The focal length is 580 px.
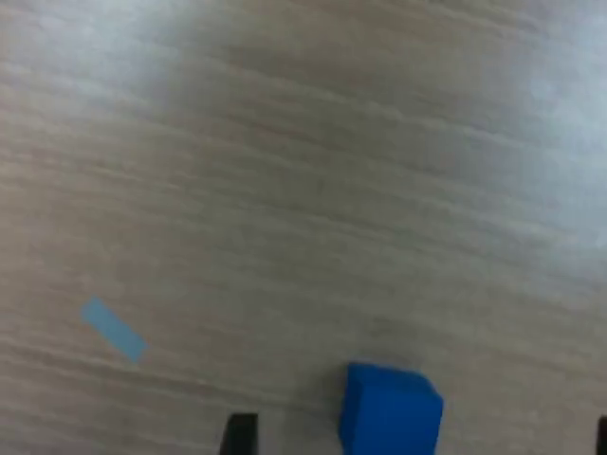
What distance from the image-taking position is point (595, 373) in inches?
8.19

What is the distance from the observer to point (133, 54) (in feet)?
0.608

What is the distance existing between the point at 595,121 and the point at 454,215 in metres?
0.058

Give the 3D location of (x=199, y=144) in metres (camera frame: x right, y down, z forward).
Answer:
(-0.034, -0.028, 0.189)

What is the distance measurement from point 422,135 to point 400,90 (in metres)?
0.017

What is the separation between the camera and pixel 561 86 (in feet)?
0.653

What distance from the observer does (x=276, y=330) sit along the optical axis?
0.643 ft

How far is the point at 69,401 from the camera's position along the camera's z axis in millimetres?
191

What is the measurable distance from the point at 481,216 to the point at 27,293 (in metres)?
0.152

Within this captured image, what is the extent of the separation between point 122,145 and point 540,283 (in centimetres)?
14.9

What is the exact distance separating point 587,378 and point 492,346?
0.037 metres

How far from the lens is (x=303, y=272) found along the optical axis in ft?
0.641

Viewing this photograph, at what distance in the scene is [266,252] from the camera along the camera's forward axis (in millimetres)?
194

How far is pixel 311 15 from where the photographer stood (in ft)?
0.622

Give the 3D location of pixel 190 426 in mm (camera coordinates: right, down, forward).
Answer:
(-38, 66, 196)

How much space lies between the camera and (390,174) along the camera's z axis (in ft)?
0.643

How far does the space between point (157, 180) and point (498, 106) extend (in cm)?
11.6

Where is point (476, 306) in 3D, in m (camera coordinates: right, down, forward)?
(0.060, 0.027, 0.202)
